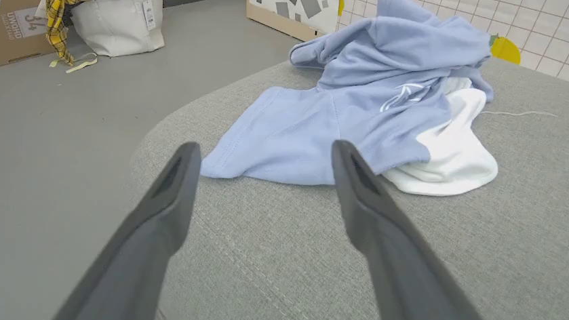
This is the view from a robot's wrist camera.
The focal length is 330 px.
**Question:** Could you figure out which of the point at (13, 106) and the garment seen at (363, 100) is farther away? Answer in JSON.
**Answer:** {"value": "point at (13, 106)"}

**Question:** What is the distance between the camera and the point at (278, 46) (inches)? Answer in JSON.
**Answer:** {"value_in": 55}

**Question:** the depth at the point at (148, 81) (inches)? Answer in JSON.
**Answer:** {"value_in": 45}

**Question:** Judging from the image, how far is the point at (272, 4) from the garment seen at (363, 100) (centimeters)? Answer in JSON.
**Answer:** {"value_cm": 132}

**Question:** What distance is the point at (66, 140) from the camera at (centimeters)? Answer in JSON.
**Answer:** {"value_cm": 87}

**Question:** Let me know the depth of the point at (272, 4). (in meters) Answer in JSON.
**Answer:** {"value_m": 1.44}

